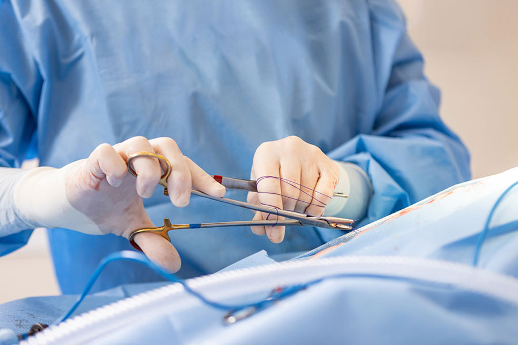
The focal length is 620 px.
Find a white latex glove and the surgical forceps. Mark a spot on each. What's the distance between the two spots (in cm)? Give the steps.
White latex glove: at (113, 194), depth ≈ 51.4 cm
Surgical forceps: at (262, 209), depth ≈ 50.1 cm
Offset across the image ≈ 12.4 cm
Depth offset = 51.4 - 50.1 = 1.3 cm
Distance = √(offset across the image² + depth offset²) = √(12.4² + 1.3²) = 12.5 cm
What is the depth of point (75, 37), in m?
0.631
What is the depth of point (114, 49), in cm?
62.5
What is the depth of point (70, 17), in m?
0.627
